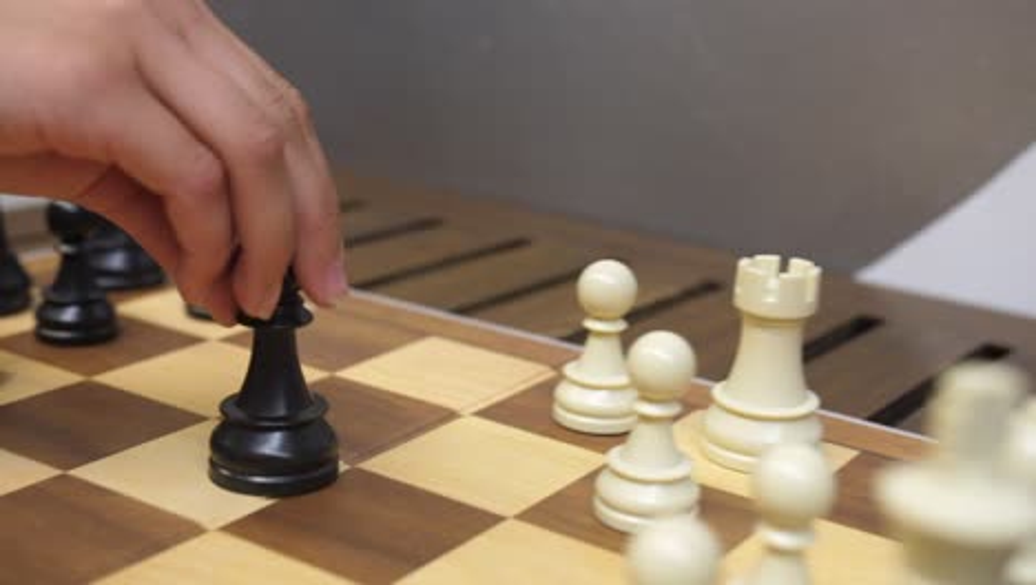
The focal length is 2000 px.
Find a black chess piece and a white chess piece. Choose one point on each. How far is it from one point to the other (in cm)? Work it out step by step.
Black chess piece: at (275, 415), depth ≈ 54.7 cm
White chess piece: at (767, 366), depth ≈ 57.2 cm
Gap in the image plane ≈ 13.8 cm
Depth gap = 57.2 - 54.7 = 2.5 cm
Total distance = √(gap in the image plane² + depth gap²) = √(13.8² + 2.5²) = 14.0 cm
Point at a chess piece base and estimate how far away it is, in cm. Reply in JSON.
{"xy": [273, 453], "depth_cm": 54.2}
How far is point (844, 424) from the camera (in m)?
0.61
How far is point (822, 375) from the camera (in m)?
0.66
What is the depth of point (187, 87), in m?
0.52
